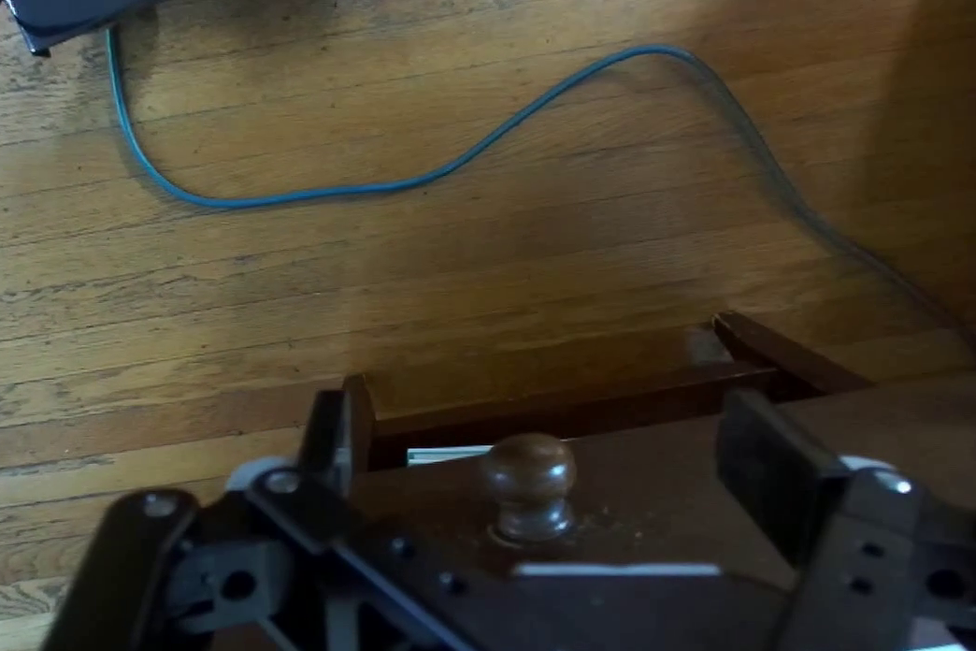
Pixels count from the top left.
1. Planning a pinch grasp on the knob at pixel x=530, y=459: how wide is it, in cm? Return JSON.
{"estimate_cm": 2.3}
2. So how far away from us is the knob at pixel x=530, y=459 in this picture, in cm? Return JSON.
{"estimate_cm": 19.5}
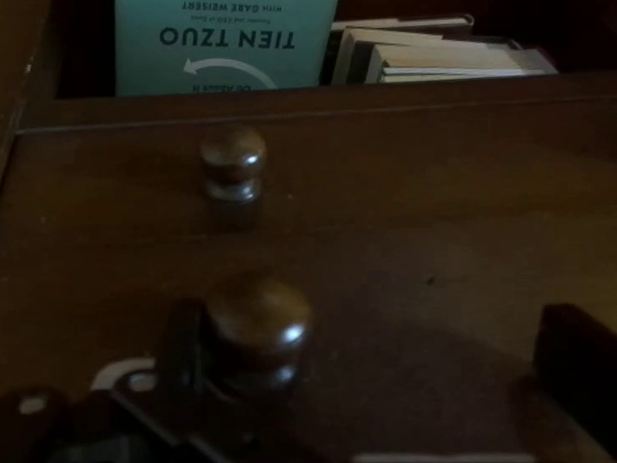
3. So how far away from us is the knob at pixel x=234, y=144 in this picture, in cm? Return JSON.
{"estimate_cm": 23.0}
